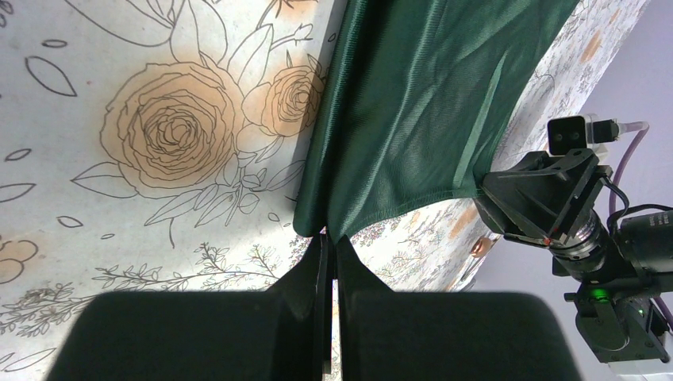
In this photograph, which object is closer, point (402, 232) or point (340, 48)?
point (340, 48)

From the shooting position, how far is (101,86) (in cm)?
7.7

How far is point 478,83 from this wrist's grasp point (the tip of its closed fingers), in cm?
14.5

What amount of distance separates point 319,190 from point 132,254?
0.235 ft

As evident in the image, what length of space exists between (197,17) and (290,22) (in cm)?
2.9

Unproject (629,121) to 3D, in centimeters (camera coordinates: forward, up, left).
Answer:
(62.1, 13.3, -53.7)

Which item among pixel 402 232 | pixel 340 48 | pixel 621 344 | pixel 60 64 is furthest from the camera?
pixel 621 344

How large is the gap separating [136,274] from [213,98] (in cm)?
6.3

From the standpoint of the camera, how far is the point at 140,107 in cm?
8.5

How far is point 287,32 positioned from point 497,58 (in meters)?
0.169

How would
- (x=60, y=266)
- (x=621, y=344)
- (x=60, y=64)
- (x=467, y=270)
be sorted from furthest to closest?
(x=467, y=270) → (x=621, y=344) → (x=60, y=266) → (x=60, y=64)

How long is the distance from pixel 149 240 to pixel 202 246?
0.068 ft

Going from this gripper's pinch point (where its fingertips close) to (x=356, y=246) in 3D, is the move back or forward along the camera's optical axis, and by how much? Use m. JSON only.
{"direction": "forward", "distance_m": 0.075}

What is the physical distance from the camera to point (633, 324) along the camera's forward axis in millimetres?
335

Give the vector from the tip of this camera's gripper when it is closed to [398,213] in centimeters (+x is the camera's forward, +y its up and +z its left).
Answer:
(7.0, 0.6, -4.1)

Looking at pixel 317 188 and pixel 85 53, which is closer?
pixel 85 53

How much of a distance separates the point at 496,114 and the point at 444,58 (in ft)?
0.382

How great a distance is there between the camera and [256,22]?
95mm

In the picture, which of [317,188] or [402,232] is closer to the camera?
[317,188]

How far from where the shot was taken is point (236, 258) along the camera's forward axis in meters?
0.143

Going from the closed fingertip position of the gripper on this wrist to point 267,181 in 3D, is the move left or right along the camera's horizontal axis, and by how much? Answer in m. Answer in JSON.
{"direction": "left", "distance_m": 0.025}

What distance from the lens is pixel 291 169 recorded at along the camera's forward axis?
0.138 metres

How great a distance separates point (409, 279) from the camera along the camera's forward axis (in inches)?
14.60

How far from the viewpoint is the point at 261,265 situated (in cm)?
15.8

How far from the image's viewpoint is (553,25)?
0.260m

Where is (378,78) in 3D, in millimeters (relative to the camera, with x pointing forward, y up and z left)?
(136, 46, -16)

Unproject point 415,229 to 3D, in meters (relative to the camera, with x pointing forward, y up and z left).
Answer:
(0.295, -0.031, -0.067)
